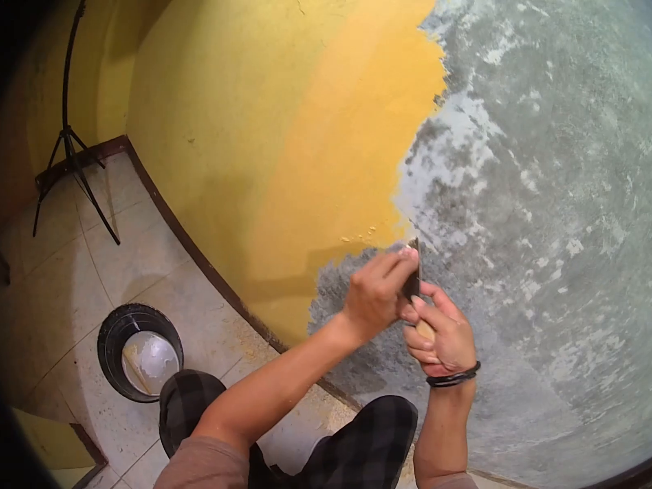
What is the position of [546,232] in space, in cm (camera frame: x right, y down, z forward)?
(27.8, -1.6, 22.8)

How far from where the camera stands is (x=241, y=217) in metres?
0.571

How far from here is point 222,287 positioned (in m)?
0.808

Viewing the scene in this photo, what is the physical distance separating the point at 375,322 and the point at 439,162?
0.728 ft

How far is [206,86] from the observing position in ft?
1.536

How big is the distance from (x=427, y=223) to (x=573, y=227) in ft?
0.696

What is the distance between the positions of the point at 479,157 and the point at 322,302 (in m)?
0.411

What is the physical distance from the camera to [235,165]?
1.664ft

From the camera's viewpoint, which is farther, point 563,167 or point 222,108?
point 222,108

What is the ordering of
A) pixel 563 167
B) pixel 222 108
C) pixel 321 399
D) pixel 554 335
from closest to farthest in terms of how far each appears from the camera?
pixel 563 167
pixel 554 335
pixel 222 108
pixel 321 399

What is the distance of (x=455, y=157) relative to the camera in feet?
0.870

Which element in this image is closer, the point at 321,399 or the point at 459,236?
the point at 459,236

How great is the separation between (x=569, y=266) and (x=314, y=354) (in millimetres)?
373

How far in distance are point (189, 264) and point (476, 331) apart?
0.912 meters

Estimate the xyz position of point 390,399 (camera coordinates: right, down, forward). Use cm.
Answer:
(12.0, 31.2, 42.1)

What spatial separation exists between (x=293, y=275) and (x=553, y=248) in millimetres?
486

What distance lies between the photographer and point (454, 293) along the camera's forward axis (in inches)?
13.65

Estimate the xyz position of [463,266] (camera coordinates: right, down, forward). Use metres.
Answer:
(0.196, 0.031, 0.320)

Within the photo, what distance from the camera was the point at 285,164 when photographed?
43.2 cm

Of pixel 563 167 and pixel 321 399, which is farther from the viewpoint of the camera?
pixel 321 399

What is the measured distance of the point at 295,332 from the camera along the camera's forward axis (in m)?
0.642

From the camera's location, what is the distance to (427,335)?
0.880ft

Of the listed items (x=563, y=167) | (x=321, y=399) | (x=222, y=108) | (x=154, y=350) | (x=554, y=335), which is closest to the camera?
(x=563, y=167)
